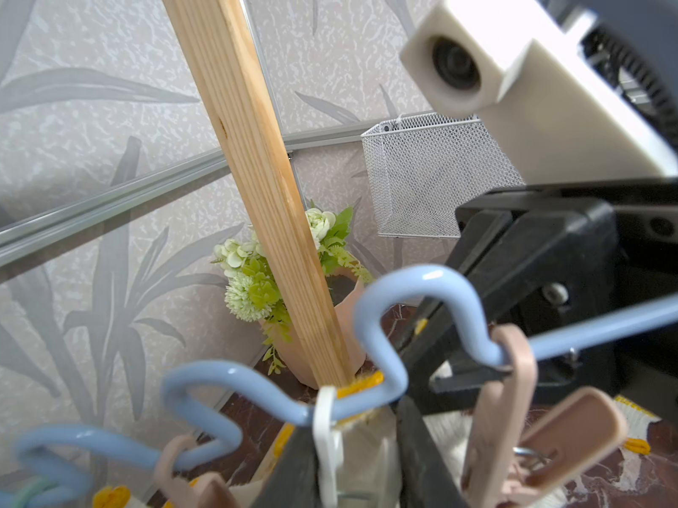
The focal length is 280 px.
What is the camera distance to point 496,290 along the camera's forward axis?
0.087 m

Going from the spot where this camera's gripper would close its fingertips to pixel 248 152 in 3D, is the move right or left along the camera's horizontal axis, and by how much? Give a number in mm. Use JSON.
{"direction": "left", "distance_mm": 71}

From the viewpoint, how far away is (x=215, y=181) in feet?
1.875

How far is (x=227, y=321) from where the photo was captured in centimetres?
61.3

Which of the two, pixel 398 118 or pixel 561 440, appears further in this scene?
pixel 398 118

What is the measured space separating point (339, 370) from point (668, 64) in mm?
301

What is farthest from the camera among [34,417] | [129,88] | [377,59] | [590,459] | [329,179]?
[329,179]

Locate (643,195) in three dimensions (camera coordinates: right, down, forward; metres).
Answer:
(0.096, -0.017, 0.082)

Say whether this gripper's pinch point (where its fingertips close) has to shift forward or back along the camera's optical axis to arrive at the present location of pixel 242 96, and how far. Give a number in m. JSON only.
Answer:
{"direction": "forward", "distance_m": 0.090}

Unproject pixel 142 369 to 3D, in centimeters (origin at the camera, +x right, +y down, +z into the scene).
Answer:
(-31.0, 17.2, 48.1)

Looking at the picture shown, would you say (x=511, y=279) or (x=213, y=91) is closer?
(x=511, y=279)

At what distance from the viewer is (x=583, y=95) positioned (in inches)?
2.97

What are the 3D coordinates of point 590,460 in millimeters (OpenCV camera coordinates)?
(68, 52, 72)

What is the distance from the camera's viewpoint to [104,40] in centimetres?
41.6

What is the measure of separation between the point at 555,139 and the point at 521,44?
3.6cm

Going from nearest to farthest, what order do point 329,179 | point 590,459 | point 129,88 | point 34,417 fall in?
1. point 590,459
2. point 34,417
3. point 129,88
4. point 329,179

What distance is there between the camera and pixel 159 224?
0.492 metres

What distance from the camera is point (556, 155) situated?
3.83 inches

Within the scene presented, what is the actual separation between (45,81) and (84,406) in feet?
1.295

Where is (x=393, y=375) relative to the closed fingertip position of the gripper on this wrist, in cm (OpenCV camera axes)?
(0.8, -1.7, -1.3)

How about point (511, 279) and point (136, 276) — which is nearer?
point (511, 279)

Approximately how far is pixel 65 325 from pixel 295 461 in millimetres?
478

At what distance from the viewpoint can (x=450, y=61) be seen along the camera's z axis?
88 mm

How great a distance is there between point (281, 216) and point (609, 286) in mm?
197

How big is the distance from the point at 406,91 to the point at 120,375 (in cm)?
63.7

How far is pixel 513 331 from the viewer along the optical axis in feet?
0.219

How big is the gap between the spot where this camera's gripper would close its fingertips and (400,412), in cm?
1.7
